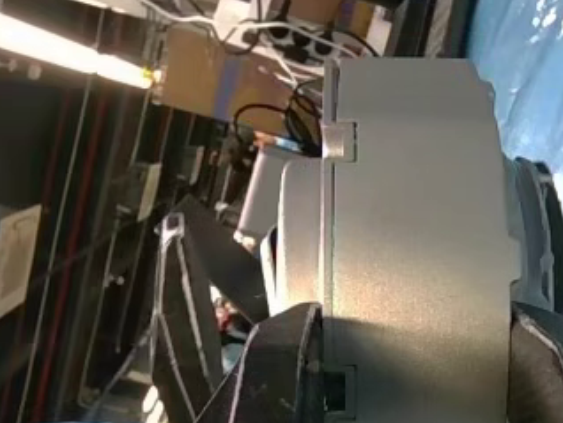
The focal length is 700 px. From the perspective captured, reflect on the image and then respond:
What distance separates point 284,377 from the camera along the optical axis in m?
0.076

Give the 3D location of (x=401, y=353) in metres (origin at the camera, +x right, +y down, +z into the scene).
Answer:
(0.016, 0.019, 0.092)

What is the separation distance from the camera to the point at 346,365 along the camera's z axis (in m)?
0.092

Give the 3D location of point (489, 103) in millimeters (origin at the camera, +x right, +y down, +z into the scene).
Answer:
(33, -17, 110)

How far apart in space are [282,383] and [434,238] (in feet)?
0.105

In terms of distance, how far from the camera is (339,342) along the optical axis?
0.302 ft

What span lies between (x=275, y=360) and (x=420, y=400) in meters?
0.025

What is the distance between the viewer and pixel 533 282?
0.111m

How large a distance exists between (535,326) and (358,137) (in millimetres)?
38

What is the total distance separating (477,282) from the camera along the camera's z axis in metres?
0.091

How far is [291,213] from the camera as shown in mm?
103

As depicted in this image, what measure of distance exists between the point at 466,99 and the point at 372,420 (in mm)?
52

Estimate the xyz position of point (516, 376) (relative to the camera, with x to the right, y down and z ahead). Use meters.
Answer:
(0.030, 0.021, 0.087)

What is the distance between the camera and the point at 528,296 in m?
0.109

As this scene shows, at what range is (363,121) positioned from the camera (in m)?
0.105

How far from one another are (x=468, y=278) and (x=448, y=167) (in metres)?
0.017

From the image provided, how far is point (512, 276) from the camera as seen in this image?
91mm
